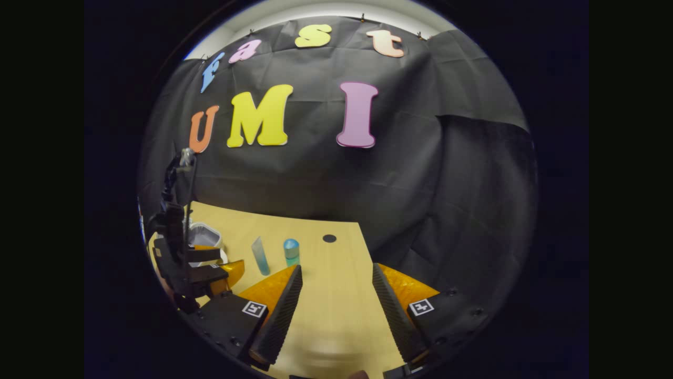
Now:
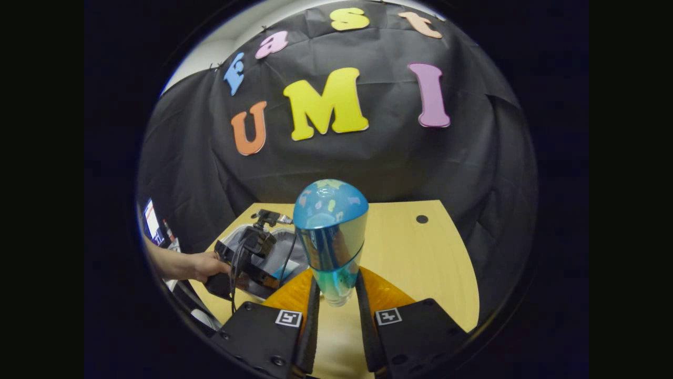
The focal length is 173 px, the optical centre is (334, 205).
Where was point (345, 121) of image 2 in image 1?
[268, 135]
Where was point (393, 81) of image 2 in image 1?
[322, 100]
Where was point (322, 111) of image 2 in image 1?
[253, 123]
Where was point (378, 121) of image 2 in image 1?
[297, 138]
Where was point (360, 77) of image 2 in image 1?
[293, 94]
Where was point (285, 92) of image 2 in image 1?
[232, 101]
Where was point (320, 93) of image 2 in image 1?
[256, 107]
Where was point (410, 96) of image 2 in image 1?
[334, 115]
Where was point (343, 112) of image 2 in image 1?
[269, 126]
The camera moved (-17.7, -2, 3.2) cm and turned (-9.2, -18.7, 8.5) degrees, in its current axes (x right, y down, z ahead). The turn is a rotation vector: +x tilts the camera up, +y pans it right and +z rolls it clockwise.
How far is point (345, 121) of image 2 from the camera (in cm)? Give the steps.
Same point in image 1: (268, 135)
Lens distortion: too large to triangulate
Depth ≈ 64.9 cm
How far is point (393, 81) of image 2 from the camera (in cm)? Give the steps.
Same point in image 1: (322, 100)
Lens distortion: too large to triangulate
Depth ≈ 48.8 cm
